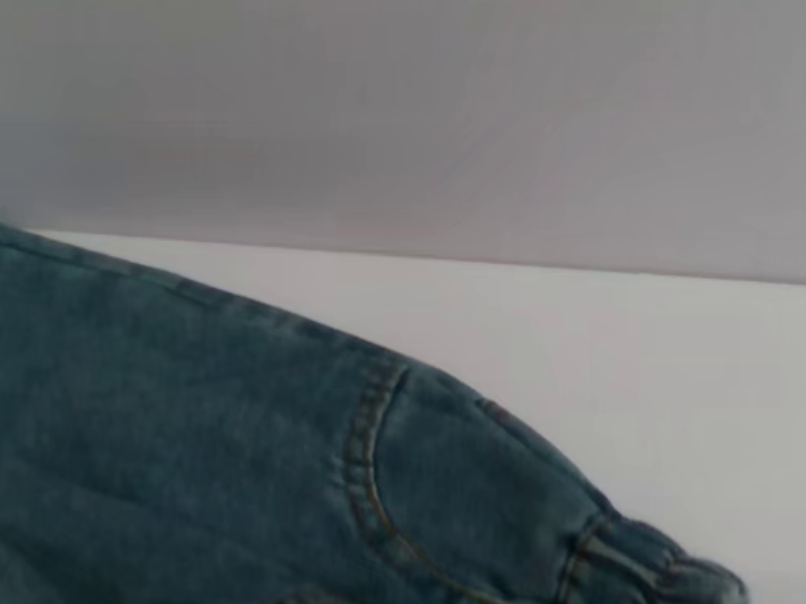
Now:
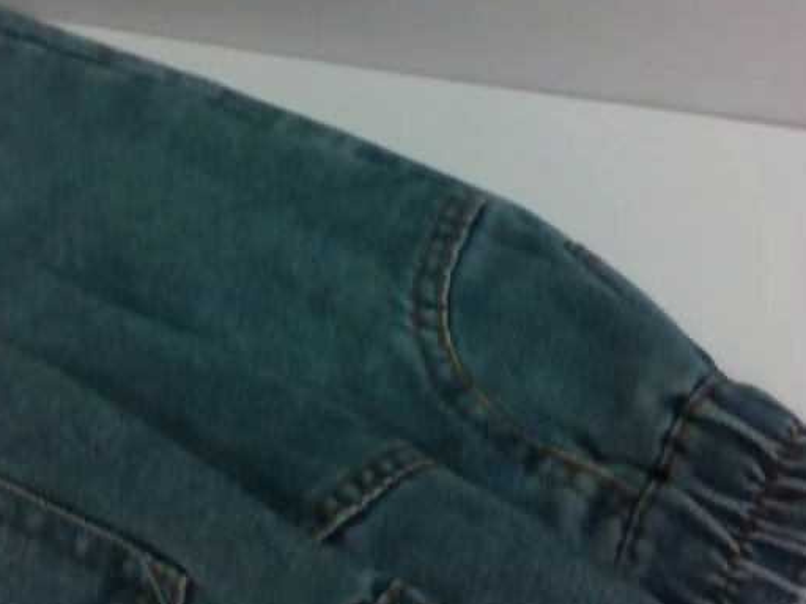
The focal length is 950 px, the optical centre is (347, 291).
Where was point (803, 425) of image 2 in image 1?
[679, 556]
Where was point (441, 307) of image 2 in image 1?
[368, 464]
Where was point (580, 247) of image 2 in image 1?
[490, 404]
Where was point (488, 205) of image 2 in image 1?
[410, 370]
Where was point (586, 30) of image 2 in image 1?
[484, 218]
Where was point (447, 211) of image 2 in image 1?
[373, 378]
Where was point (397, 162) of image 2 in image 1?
[333, 336]
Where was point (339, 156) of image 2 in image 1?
[281, 333]
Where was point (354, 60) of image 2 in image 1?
[294, 248]
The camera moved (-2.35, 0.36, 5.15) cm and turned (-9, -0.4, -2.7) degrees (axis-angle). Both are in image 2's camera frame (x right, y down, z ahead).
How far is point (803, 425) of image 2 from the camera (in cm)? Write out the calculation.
Match in image 1: (679, 556)
Lens distortion: small
With the camera's turn undone = (679, 556) rotated by (9, 0.4, 2.7) degrees = (667, 416)
Disparity in x = 667 - 803 = -136 px
Pixels from centre = 667 - 347 = 320 px
Depth = (focal length * move right - pixels from centre * move ahead) / disparity = (950 * (-2.35) - 320 * 5.15) / (-136) = (-2232.5 - 1648) / (-136) = -3880.5 / (-136) = 28.5 cm
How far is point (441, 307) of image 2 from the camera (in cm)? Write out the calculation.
Match in image 1: (368, 464)
Lens distortion: small
With the camera's turn undone = (368, 464) rotated by (9, 0.4, 2.7) degrees = (370, 314)
Disparity in x = 370 - 441 = -71 px
Pixels from centre = 370 - 347 = 23 px
Depth = (focal length * move right - pixels from centre * move ahead) / disparity = (950 * (-2.35) - 23 * 5.15) / (-71) = (-2232.5 - 118.45) / (-71) = -2350.95 / (-71) = 33.1 cm
